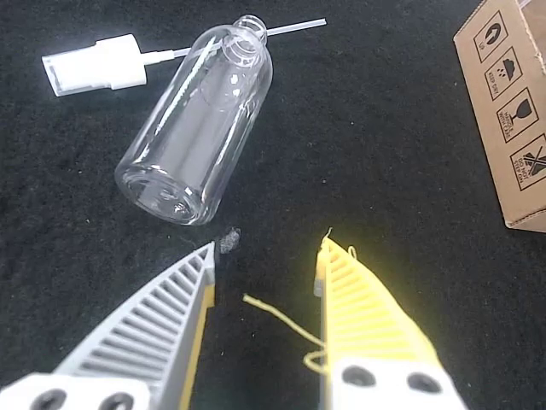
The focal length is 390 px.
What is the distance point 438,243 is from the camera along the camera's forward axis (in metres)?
0.218

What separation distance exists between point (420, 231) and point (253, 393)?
4.92 inches

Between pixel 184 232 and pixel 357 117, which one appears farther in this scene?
pixel 357 117

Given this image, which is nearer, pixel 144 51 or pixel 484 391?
pixel 484 391

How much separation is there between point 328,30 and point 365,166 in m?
0.118

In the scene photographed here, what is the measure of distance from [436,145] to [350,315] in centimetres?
19.0

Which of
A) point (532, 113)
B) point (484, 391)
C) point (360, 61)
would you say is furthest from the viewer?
point (360, 61)

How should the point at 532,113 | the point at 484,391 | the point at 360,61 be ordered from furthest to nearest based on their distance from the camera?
the point at 360,61, the point at 532,113, the point at 484,391

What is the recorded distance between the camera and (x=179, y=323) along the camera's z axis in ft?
0.318

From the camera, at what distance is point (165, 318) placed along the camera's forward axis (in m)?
0.096

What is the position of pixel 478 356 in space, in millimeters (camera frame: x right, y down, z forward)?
(105, 77, 191)

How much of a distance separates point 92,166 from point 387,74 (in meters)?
0.205

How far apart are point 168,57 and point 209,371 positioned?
174 millimetres

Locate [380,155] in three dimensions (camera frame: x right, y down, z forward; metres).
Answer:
(0.072, -0.027, 0.238)

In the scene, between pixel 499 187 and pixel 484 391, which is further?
pixel 499 187

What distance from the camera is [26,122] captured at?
0.631 ft

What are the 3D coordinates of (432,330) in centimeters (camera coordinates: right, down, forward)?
(8.4, 6.4, 19.3)

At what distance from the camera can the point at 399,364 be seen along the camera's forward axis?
79 millimetres

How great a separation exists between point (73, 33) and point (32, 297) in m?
0.152

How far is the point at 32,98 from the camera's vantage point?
0.654ft

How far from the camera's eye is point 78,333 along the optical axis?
0.156 meters

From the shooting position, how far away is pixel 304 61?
262mm

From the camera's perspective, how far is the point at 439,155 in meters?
0.251
